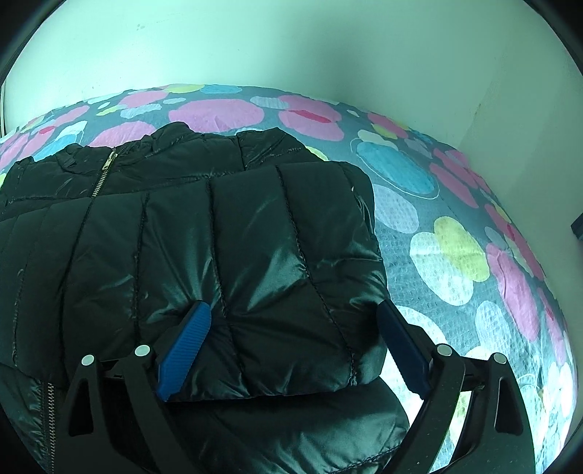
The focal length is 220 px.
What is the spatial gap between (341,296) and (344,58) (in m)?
0.600

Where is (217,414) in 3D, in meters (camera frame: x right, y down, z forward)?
(-0.036, 0.080, 0.078)

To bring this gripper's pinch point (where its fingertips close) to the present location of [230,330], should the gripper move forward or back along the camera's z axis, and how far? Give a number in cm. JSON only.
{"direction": "back", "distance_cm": 2.6}

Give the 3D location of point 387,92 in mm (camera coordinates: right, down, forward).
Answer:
(265, -439, 498)

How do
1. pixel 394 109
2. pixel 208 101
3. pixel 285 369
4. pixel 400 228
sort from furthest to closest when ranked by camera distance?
1. pixel 394 109
2. pixel 208 101
3. pixel 400 228
4. pixel 285 369

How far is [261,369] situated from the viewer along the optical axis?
0.091 m

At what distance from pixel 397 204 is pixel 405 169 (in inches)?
4.84

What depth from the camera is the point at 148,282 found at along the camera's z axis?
0.323 ft

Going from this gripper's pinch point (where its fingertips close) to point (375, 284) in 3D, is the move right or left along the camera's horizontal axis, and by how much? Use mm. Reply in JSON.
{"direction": "right", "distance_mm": 45}

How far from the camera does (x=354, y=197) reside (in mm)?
152

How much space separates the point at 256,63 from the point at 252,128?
311 mm

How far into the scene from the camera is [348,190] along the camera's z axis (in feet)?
0.502

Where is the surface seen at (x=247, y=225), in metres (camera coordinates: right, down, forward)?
(-0.028, -0.011, 0.132)

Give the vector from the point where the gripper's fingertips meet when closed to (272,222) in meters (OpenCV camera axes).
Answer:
(-0.015, -0.050, 0.005)

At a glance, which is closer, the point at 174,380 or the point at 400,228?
the point at 174,380

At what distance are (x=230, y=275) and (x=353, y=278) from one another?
0.068 metres

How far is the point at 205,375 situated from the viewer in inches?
3.35

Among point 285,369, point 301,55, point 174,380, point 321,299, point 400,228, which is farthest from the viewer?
point 301,55

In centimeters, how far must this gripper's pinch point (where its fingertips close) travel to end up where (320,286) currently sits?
2.1

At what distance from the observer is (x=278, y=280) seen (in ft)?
0.385

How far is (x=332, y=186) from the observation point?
0.152m

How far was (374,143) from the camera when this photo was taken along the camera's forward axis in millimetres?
360

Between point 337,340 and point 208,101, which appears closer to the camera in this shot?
point 337,340

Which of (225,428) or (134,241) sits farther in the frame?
(134,241)

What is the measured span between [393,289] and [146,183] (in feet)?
0.695

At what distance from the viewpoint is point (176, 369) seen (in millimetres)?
65

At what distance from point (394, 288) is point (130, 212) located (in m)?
0.200
